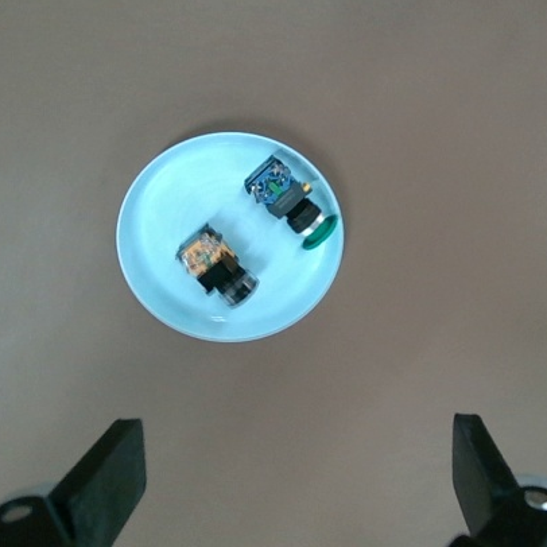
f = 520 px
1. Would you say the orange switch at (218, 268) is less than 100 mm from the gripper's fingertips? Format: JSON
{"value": false}
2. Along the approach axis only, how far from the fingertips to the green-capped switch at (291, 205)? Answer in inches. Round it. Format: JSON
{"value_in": 10}
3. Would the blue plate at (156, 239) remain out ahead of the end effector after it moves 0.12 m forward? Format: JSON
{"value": true}
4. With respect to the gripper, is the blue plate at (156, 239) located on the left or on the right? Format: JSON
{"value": "left"}
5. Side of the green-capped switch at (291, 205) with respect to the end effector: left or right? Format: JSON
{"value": "left"}
